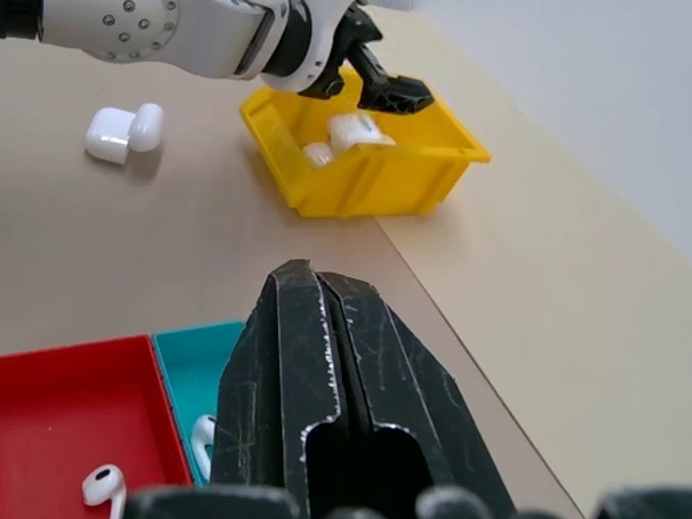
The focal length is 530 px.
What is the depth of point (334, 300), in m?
0.077
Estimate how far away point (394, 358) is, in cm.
6.7
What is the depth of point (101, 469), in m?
0.225
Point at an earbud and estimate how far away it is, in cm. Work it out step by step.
Location: (198, 453)
Edges: (199, 469), (204, 415)
Apparent size = √((204 - 199)² + (469 - 415)²) = 54 px
Actual size ≈ 2.6 cm
Distance from the camera = focal length · actual size / apparent size = 530 · 2.6 / 54 = 25.5 cm
